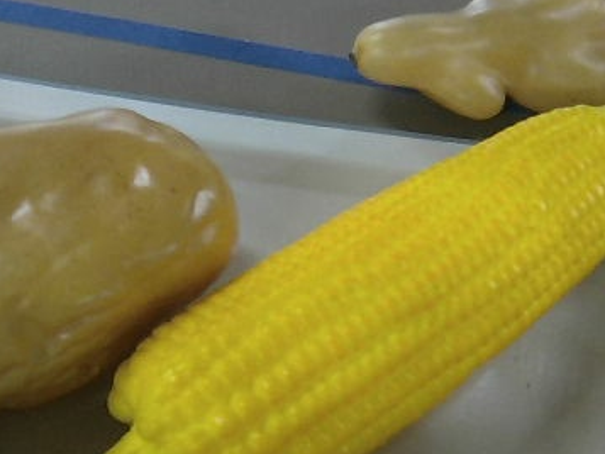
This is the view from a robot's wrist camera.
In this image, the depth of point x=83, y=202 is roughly 169 millimeters.
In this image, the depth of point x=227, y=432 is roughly 152 millimeters.
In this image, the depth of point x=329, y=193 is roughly 239 millimeters.
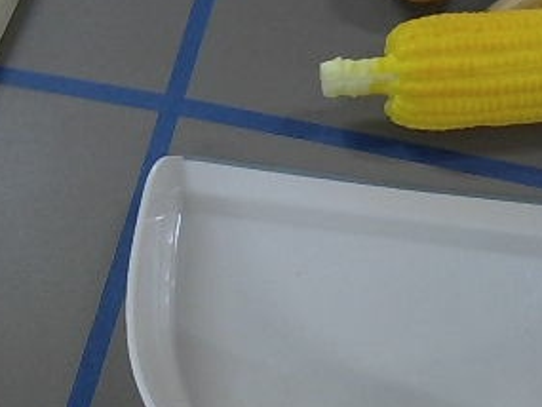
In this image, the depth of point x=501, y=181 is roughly 417 millimeters.
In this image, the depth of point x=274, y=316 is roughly 391 millimeters.
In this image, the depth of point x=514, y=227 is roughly 401 millimeters.
